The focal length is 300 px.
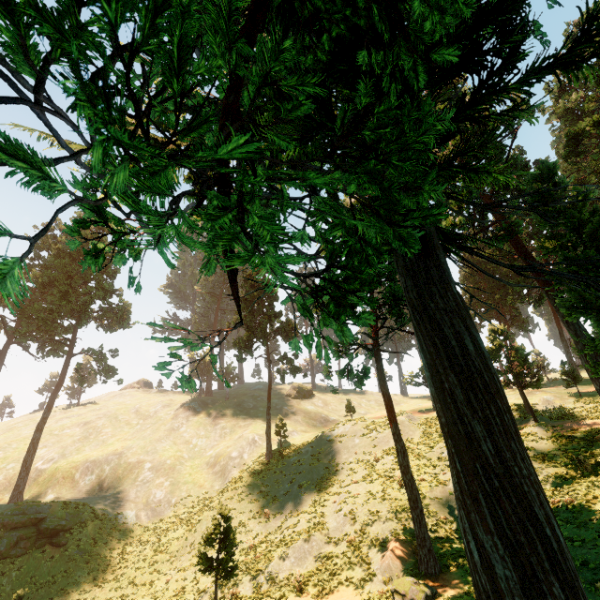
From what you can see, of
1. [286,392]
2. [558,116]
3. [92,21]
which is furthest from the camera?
[286,392]

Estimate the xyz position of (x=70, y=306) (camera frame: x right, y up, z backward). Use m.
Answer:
(-26.60, -0.71, -34.81)

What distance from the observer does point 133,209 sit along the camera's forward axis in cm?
92

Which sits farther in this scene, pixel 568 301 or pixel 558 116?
pixel 558 116

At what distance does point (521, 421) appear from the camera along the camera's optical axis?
89.3 feet

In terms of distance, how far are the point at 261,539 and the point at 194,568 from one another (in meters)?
4.98

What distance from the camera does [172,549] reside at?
24406mm

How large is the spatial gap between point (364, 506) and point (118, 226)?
22142 mm

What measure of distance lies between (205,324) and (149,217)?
7545cm

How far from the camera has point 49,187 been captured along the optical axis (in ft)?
3.41

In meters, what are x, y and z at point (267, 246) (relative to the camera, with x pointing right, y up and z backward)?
(-0.13, 0.21, -1.19)

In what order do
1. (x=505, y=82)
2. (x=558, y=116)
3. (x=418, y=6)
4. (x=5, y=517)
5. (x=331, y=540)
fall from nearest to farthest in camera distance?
(x=418, y=6) → (x=505, y=82) → (x=331, y=540) → (x=5, y=517) → (x=558, y=116)

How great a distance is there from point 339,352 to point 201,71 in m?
19.2

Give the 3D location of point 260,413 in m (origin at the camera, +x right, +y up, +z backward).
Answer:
(-6.74, -19.26, -50.72)

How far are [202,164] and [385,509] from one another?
2227 centimetres

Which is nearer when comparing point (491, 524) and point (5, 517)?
point (491, 524)

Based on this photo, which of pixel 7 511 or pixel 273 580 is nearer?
pixel 273 580

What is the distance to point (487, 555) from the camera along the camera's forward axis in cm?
522

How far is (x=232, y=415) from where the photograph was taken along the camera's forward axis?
49.6 metres

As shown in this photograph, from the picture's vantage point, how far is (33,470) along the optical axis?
37.0 meters

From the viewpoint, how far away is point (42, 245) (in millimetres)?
40500

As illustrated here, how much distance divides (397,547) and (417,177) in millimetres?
18371

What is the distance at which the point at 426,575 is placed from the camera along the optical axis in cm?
1291
